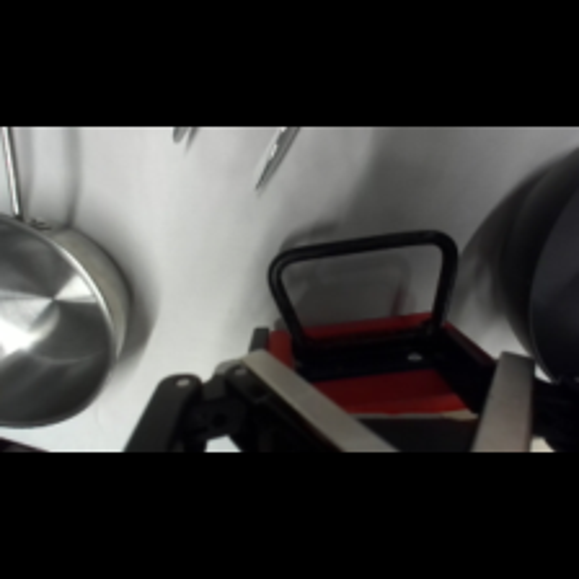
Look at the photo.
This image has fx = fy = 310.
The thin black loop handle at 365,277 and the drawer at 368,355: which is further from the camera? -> The thin black loop handle.
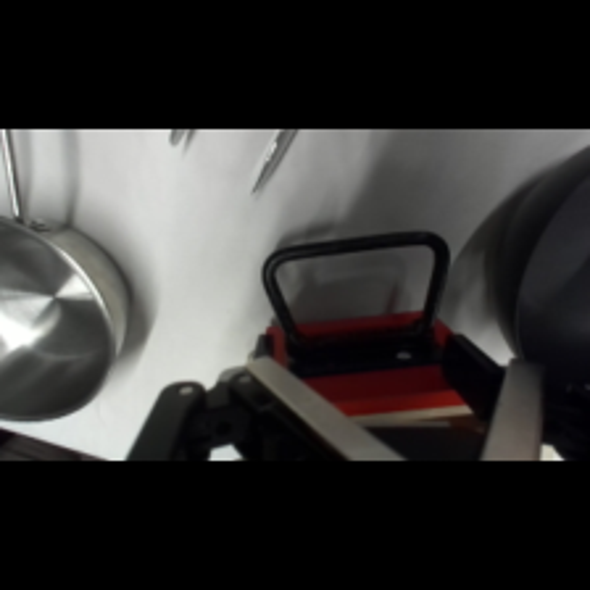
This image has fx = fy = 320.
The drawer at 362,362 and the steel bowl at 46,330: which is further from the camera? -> The steel bowl.
